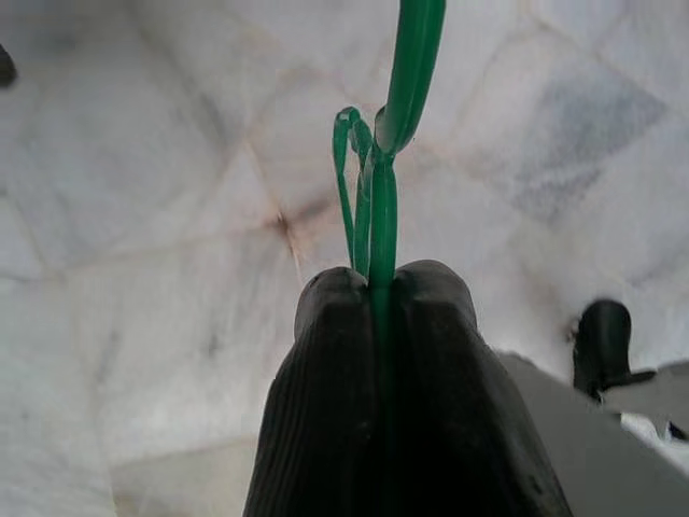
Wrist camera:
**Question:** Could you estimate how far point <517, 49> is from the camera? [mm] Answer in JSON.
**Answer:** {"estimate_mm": 633}

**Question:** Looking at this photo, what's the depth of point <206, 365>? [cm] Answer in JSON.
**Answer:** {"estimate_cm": 65.4}

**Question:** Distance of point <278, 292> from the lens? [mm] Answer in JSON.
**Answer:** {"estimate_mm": 647}

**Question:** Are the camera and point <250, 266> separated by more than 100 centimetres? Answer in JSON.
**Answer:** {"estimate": false}

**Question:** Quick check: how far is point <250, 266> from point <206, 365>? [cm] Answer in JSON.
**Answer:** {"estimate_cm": 16.4}

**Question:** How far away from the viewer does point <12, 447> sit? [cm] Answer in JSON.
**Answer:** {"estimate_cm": 67.7}

